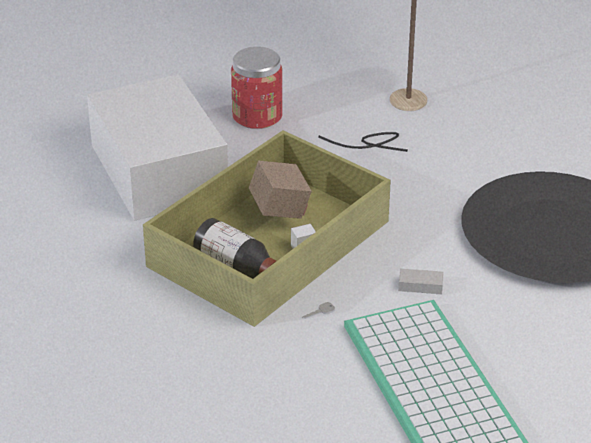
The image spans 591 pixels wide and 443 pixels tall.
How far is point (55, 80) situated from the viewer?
246.5 cm

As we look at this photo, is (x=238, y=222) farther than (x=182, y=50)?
No

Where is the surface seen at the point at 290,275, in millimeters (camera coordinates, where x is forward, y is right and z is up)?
(1999, -6, -73)

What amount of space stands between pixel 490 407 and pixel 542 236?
37.5 cm

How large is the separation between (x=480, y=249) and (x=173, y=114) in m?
0.50

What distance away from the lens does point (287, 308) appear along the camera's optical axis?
2006 mm

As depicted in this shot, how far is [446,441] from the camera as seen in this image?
1.79 metres

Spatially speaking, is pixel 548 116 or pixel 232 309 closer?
pixel 232 309

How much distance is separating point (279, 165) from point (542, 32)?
2.272ft

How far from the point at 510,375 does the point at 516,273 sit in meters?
0.19

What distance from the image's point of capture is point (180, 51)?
2541 mm

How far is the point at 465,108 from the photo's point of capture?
2.40m

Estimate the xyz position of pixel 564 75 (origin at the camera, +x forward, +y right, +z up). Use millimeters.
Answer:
(2480, 448, 244)

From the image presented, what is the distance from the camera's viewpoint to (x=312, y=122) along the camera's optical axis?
2.37 metres

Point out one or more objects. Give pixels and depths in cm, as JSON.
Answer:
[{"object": "jar", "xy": [256, 87], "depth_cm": 229.8}, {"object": "box", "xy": [154, 142], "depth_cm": 215.1}]

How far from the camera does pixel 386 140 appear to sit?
2319 mm

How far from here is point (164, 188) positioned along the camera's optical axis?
7.051 feet

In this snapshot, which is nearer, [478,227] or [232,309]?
[232,309]
